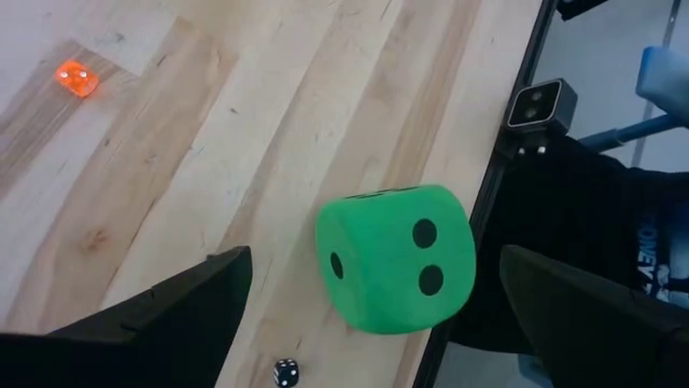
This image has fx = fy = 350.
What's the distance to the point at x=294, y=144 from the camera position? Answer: 252 mm.
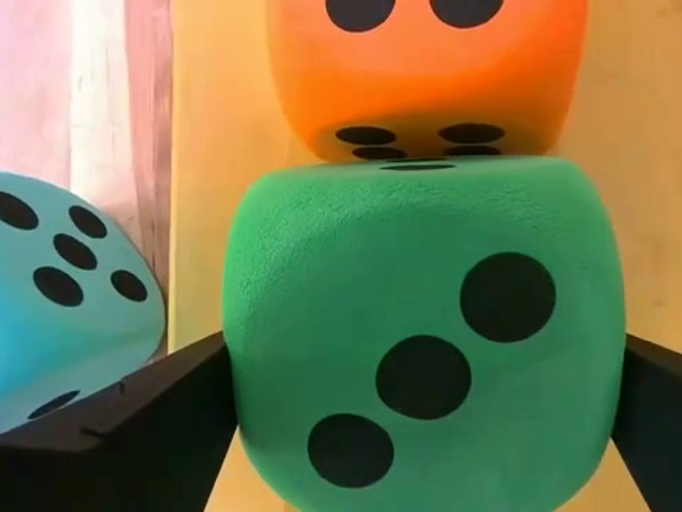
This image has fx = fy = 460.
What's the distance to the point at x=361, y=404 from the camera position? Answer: 85 mm.
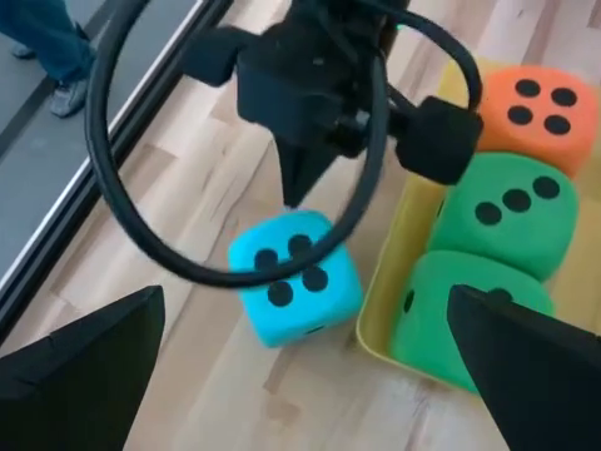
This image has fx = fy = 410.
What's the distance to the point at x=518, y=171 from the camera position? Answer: 287 mm.
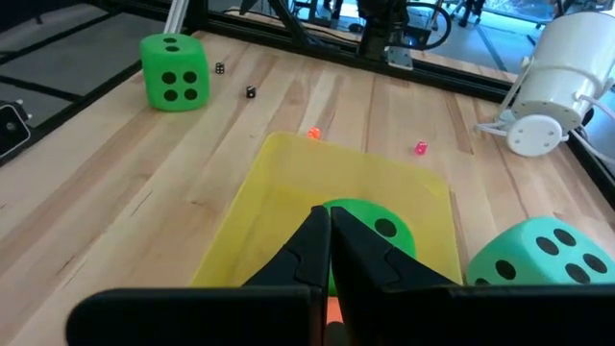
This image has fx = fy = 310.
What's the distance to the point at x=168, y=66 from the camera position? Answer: 389 mm.
